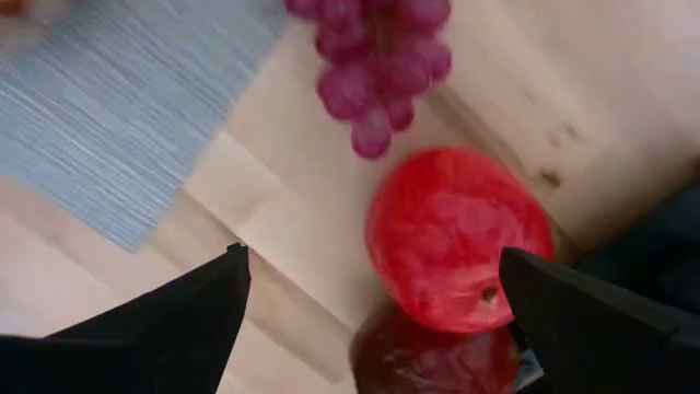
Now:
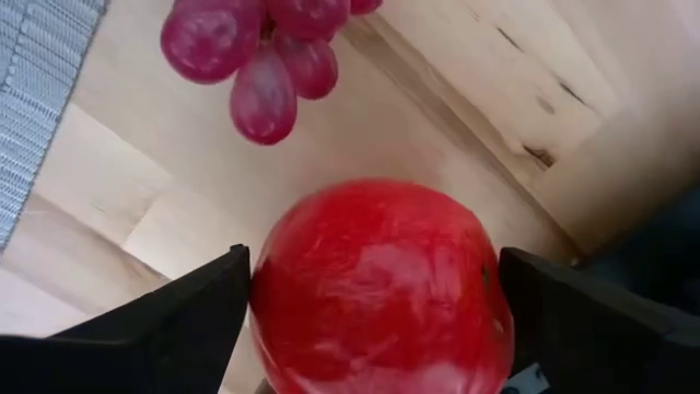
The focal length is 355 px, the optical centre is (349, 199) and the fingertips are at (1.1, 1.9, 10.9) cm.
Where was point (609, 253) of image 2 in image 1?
[600, 251]
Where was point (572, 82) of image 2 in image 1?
[574, 126]
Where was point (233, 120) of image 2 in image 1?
[352, 144]
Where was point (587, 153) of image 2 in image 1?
[586, 177]
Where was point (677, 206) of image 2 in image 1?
[661, 214]
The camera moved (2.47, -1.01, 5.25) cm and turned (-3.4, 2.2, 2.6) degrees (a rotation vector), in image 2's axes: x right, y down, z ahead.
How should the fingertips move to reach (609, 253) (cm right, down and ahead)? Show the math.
In image 1: (600, 251)
Lens distortion: small
With the camera's turn undone = (600, 251) rotated by (3.4, -2.2, -2.6) degrees = (580, 218)
Parallax in y = 218 − 253 = -35 px
Pixels from centre = 218 − 199 = 19 px
Depth = (focal length × move down − pixels from centre × move ahead) ÷ parallax = (355 × (-1.01) − 19 × 5.25) ÷ (-35) = (-358.55 − 99.75) ÷ (-35) = -458.3 ÷ (-35) = 13.1 cm
Right of the camera = (x − centre x) × depth ÷ focal length = (609 − 349) × 13.1 ÷ 355 = 9.6 cm
Down from the camera = (y − centre y) × depth ÷ focal length = (253 − 199) × 13.1 ÷ 355 = 2.0 cm
Offset = (right, down, depth) − fingertips = (9.6, 2.0, 13.1) − (1.1, 1.9, 10.9) = (8.5, 0.1, 2.2) cm
Would the fingertips close on that exact spot? no
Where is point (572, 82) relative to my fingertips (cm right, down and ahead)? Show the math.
In image 1: (574, 126)
Lens distortion: small
With the camera's turn undone = (574, 126) rotated by (3.4, -2.2, -2.6) degrees = (555, 96)
Parallax in x = 555 − 572 = -17 px
Pixels from centre = 555 − 349 = 206 px
Depth = (focal length × move right − pixels from centre × move ahead) ÷ parallax = (355 × 2.47 − 206 × 5.25) ÷ (-17) = (876.85 − 1081.5) ÷ (-17) = -204.65 ÷ (-17) = 12.0 cm
Right of the camera = (x − centre x) × depth ÷ focal length = (572 − 349) × 12.0 ÷ 355 = 7.5 cm
Down from the camera = (y − centre y) × depth ÷ focal length = (82 − 199) × 12.0 ÷ 355 = -4.0 cm
Offset = (right, down, depth) − fingertips = (7.5, -4.0, 12.0) − (1.1, 1.9, 10.9) = (6.4, -5.9, 1.1) cm
Would the fingertips close on that exact spot? no
